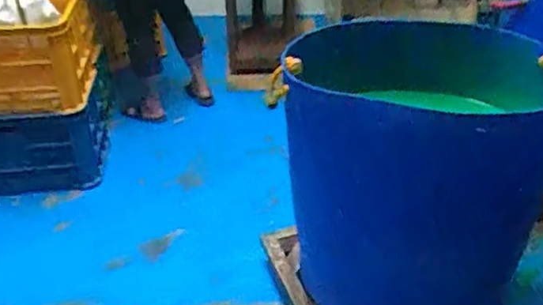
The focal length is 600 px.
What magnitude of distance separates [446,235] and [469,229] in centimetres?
5.4

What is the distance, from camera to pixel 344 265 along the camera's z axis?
1602mm

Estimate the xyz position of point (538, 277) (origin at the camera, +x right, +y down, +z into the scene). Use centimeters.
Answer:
(81.5, 38.2, 176.6)

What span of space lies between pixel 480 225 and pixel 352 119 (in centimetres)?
39.8

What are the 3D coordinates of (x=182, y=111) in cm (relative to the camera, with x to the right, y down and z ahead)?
(-32.8, -15.3, 225.4)

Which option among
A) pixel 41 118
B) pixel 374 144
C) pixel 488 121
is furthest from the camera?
pixel 41 118

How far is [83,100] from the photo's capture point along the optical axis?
1.896 metres

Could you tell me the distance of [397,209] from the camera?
1.394 meters

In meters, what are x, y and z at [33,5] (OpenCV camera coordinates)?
(-0.645, -0.398, 1.700)

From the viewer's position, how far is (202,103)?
2609 mm

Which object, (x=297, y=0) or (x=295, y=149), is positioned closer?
(x=295, y=149)

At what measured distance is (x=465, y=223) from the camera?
133.9 centimetres

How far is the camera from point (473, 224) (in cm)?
133.4

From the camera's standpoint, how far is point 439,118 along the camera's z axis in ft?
3.746

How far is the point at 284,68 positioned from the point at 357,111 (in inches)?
7.89

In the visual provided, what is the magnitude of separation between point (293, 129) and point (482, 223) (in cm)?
47.8

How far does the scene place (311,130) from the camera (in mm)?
1304

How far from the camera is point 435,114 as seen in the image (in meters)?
1.139

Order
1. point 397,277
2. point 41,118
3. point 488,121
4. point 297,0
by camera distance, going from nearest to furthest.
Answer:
point 488,121
point 397,277
point 41,118
point 297,0

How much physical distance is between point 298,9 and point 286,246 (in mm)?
1476

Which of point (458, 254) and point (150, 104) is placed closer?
point (458, 254)

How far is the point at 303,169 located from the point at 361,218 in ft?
0.744

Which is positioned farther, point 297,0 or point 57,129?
point 297,0
